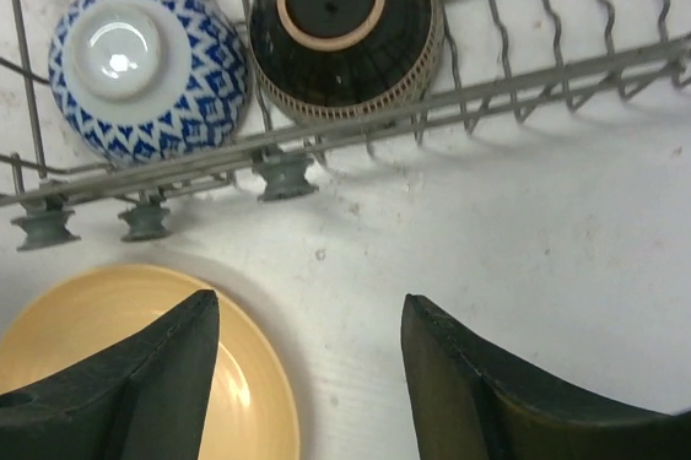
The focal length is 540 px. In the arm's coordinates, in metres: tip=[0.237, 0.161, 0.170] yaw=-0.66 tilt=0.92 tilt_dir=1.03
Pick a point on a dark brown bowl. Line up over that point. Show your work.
Dark brown bowl: pixel (343, 22)
Going straight down, the gripper lands at: (358, 276)
Offset right in the image ~ -0.001 m
Offset up in the image ~ 0.125 m
Image right, in the arm's axes = (cos(yaw), sin(yaw)) = (cos(-0.66), sin(-0.66)) = (0.790, -0.613)
Image up, in the arm's axes = (-sin(yaw), cos(yaw)) = (0.613, 0.790)
Move = offset right * image right + offset up * image up = -0.001 * (0.790, -0.613) + 0.125 * (0.613, 0.790) = (0.076, 0.099) m
New position = tip + move = (0.237, 0.161) + (0.076, 0.099) = (0.313, 0.260) m
Length of the move = sqrt(0.076**2 + 0.099**2) = 0.125 m
Lined up to begin with (within 0.02 m)? 0.125 >= 0.02, so no
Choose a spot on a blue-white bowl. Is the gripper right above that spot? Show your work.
Blue-white bowl: pixel (144, 66)
Going straight down, the gripper lands at: (358, 276)
Offset right in the image ~ -0.102 m
Offset up in the image ~ 0.109 m
Image right, in the arm's axes = (cos(yaw), sin(yaw)) = (cos(-0.66), sin(-0.66)) = (0.790, -0.613)
Image up, in the arm's axes = (-sin(yaw), cos(yaw)) = (0.613, 0.790)
Move = offset right * image right + offset up * image up = -0.102 * (0.790, -0.613) + 0.109 * (0.613, 0.790) = (-0.014, 0.149) m
New position = tip + move = (0.237, 0.161) + (-0.014, 0.149) = (0.223, 0.310) m
Length of the move = sqrt((-0.014)**2 + 0.149**2) = 0.150 m
Lined up (within 0.02 m)? 0.150 >= 0.02, so no
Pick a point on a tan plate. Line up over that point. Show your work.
Tan plate: pixel (250, 422)
Going straight down, the gripper lands at: (358, 276)
Offset right in the image ~ -0.063 m
Offset up in the image ~ -0.087 m
Image right, in the arm's axes = (cos(yaw), sin(yaw)) = (cos(-0.66), sin(-0.66)) = (0.790, -0.613)
Image up, in the arm's axes = (-sin(yaw), cos(yaw)) = (0.613, 0.790)
Move = offset right * image right + offset up * image up = -0.063 * (0.790, -0.613) + (-0.087) * (0.613, 0.790) = (-0.103, -0.030) m
New position = tip + move = (0.237, 0.161) + (-0.103, -0.030) = (0.134, 0.131) m
Length of the move = sqrt((-0.103)**2 + (-0.030)**2) = 0.107 m
Lined up to begin with (within 0.02 m)? 0.107 >= 0.02, so no
